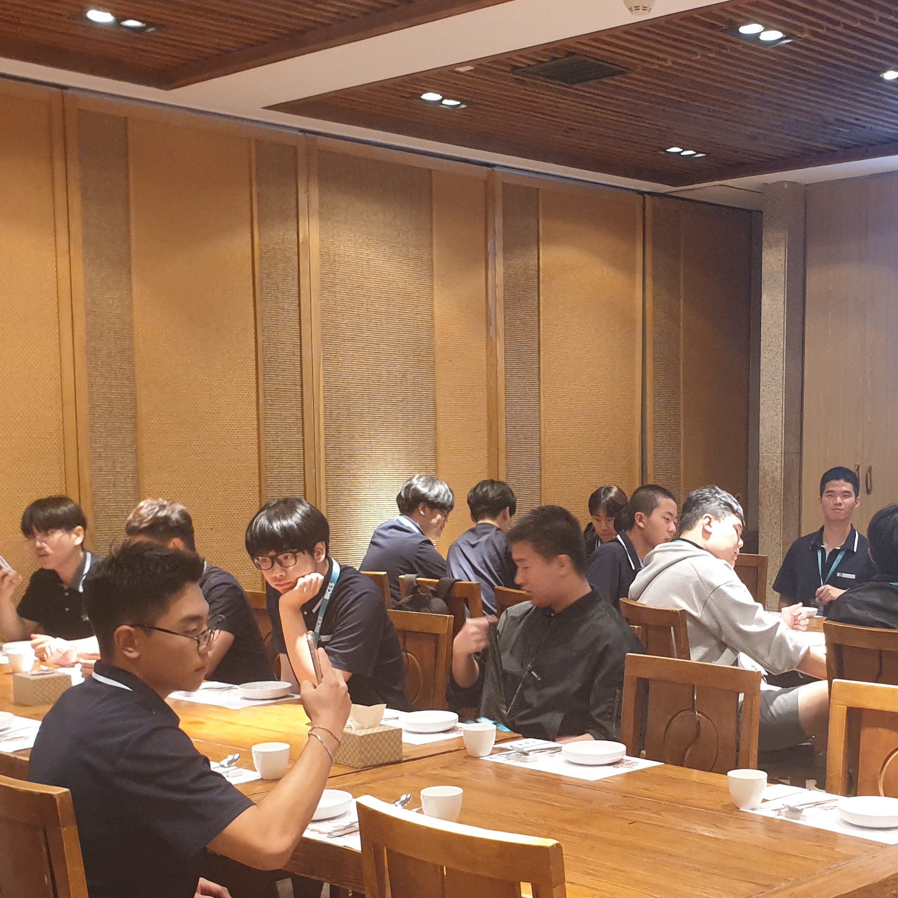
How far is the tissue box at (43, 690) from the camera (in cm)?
441.3
